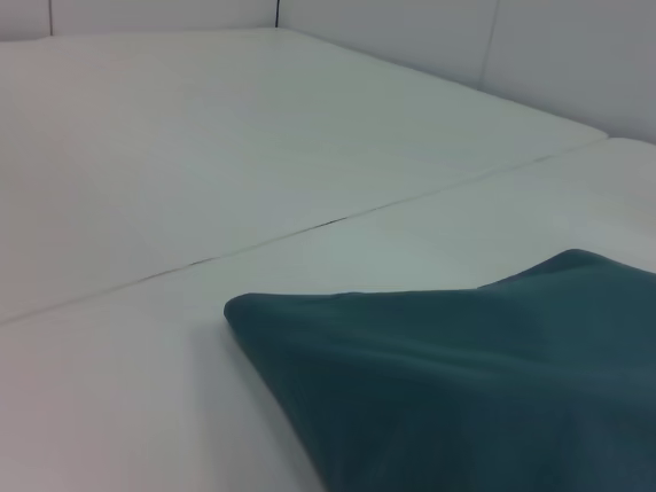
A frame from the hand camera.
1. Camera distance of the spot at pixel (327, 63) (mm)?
Somewhere near 948 millimeters.
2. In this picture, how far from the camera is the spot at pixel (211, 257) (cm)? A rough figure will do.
That's 43 centimeters.
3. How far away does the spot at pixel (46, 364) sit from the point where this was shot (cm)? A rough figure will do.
The depth is 32 centimeters.
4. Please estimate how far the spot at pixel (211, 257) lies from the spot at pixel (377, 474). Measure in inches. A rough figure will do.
approx 8 inches
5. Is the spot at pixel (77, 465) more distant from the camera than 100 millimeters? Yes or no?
Yes.
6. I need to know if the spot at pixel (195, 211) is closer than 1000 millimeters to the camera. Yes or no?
Yes.
